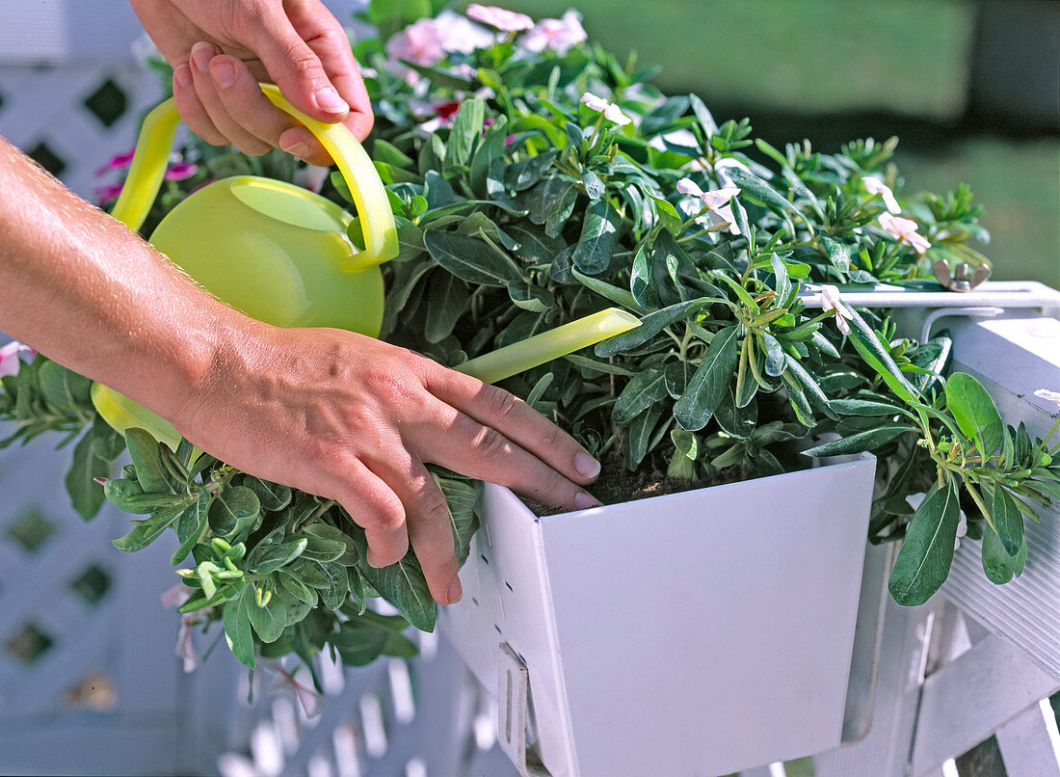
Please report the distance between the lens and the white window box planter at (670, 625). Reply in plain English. I'd say 616 mm.
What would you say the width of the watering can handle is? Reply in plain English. Just about 120 mm.
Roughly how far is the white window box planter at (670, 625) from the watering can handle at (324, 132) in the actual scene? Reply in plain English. My estimate is 280 mm.
